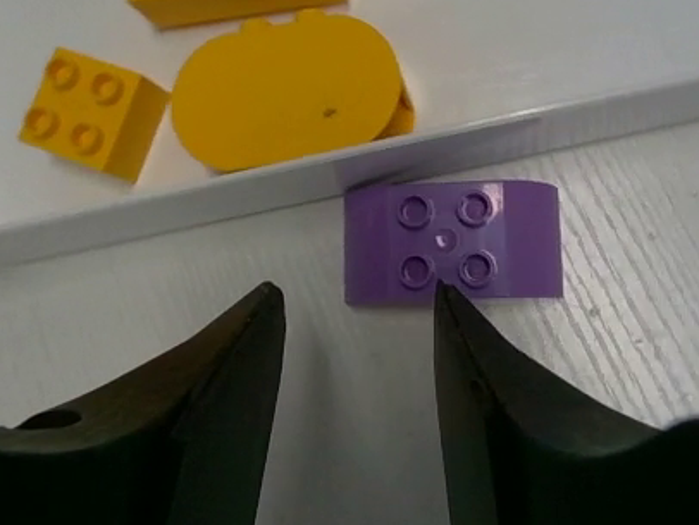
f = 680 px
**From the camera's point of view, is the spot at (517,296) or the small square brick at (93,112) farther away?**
the small square brick at (93,112)

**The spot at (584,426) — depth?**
around 7.4 centimetres

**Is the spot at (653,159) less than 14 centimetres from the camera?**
no

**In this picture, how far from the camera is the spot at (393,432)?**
around 19.8 centimetres

